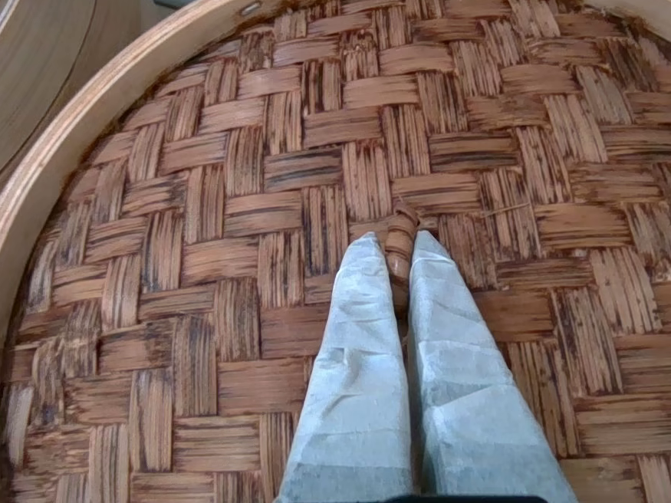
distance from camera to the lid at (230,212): 14.9 centimetres
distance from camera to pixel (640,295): 11.9 centimetres
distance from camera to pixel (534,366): 11.7 centimetres
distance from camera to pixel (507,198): 13.5 centimetres
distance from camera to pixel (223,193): 15.3 centimetres
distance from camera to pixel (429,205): 13.7 centimetres
